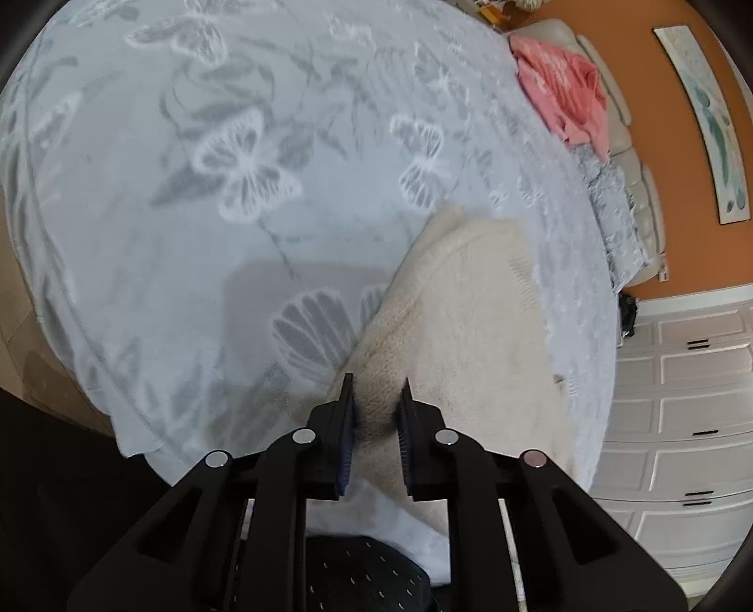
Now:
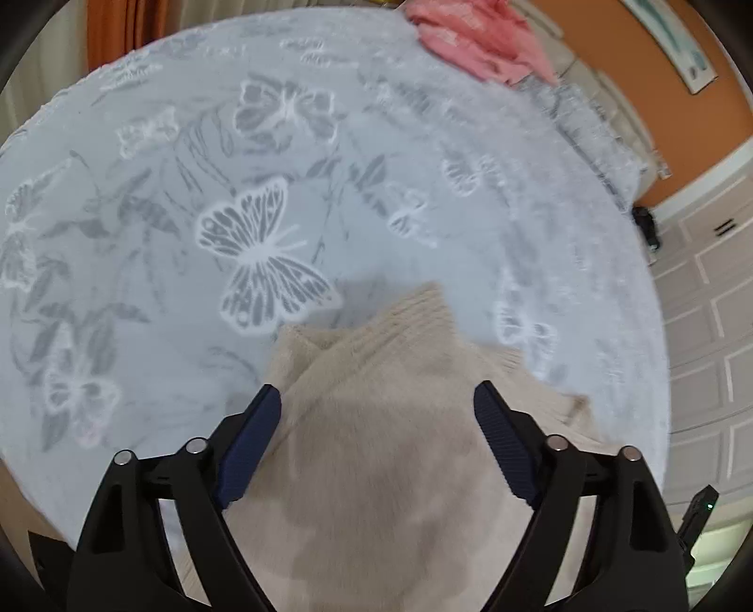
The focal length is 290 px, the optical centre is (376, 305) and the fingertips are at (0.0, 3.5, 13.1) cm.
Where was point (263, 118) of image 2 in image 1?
[430, 80]
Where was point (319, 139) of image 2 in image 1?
[460, 117]
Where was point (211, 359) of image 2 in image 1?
[388, 209]
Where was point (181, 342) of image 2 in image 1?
[369, 185]
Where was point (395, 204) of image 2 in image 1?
[493, 186]
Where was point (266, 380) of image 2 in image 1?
[421, 240]
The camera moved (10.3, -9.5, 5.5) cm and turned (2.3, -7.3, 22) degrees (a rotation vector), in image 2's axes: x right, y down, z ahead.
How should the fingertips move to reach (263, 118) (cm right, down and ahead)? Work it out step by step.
In image 1: (430, 80)
Lens distortion: too large to triangulate
Estimated depth ≈ 22.1 cm
Right of the camera ≈ -10.8 cm
Down from the camera ≈ -17.9 cm
Offset = (right, down, depth) - fingertips = (-10.8, -17.9, 22.1) - (0.0, 3.5, 13.1) = (-10.8, -21.4, 9.0) cm
If I closed now, would that point be between the fingertips? no
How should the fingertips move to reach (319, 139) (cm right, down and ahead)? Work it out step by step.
In image 1: (460, 117)
Lens distortion: too large to triangulate
Estimated depth ≈ 24.0 cm
Right of the camera ≈ -5.4 cm
Down from the camera ≈ -15.8 cm
Offset = (right, down, depth) - fingertips = (-5.4, -15.8, 24.0) - (0.0, 3.5, 13.1) = (-5.4, -19.3, 10.9) cm
If I closed now, would that point be between the fingertips? no
